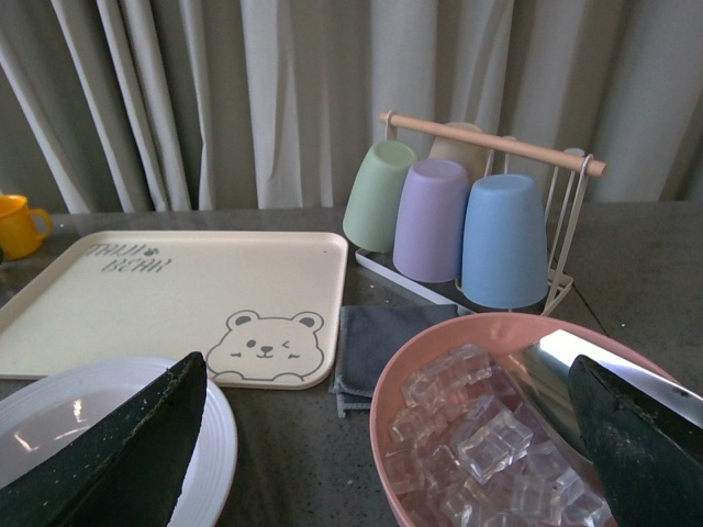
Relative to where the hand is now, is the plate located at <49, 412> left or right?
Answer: left
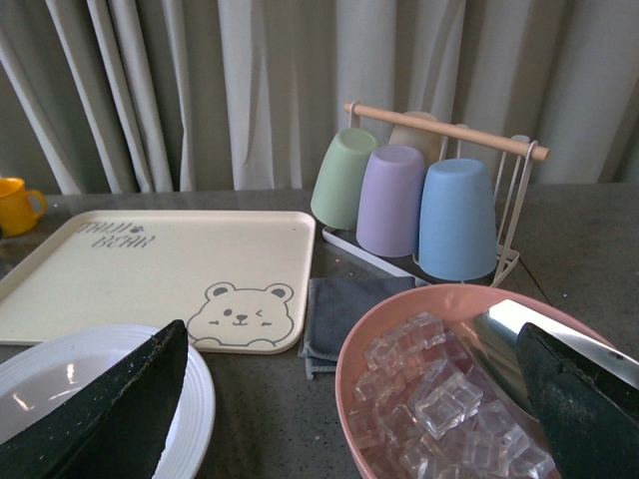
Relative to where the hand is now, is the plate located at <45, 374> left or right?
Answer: left
